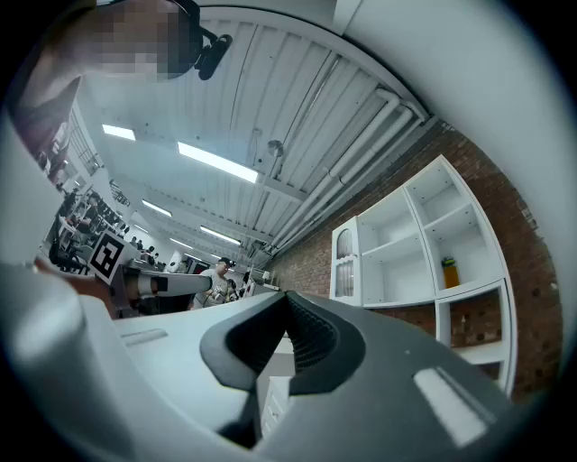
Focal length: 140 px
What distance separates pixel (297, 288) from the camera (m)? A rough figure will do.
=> Estimated at 2.11 meters.
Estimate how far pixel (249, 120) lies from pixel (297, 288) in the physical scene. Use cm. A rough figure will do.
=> Roughly 248 centimeters in a straight line.
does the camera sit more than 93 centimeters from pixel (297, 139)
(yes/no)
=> yes
